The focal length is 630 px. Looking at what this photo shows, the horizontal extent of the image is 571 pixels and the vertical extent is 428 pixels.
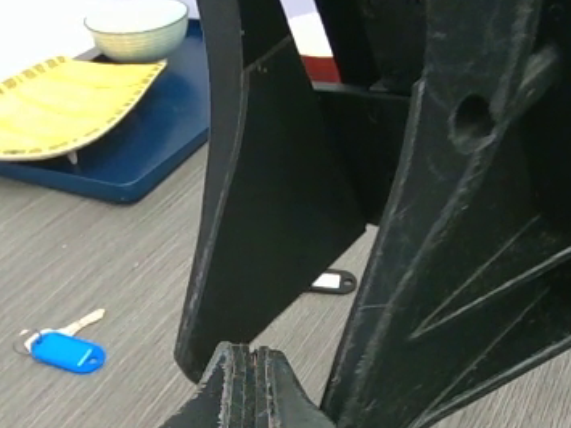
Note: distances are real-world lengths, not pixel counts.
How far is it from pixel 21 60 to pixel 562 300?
0.738 m

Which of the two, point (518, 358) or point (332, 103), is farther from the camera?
point (332, 103)

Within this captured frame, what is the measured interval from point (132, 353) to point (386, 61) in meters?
0.268

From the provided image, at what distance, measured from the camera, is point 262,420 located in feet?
0.314

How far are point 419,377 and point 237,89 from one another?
0.086 meters

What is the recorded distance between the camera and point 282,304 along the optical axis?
0.616ft

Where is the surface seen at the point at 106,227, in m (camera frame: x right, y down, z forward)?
(-0.136, 0.011, 0.479)

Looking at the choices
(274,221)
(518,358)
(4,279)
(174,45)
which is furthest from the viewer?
(174,45)

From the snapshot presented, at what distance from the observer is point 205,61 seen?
0.728m

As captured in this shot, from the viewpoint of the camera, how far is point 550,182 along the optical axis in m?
0.136

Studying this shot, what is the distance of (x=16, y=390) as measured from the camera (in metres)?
0.351

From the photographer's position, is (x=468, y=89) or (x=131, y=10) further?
(x=131, y=10)

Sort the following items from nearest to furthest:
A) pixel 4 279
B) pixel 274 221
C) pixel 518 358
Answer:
pixel 518 358, pixel 274 221, pixel 4 279

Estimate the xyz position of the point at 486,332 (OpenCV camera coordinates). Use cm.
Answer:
(4.6, 2.7, 14.3)

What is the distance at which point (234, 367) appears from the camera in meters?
0.126

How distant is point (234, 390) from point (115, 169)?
0.455 meters

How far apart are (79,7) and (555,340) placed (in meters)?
0.795

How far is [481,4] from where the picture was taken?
11.0 centimetres

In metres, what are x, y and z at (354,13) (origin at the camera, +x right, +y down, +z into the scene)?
(0.019, -0.053, 0.177)

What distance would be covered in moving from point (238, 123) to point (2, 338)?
0.960ft

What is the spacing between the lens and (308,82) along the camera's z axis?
18.0 cm

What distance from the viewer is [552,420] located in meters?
0.318

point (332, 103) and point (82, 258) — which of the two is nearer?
point (332, 103)
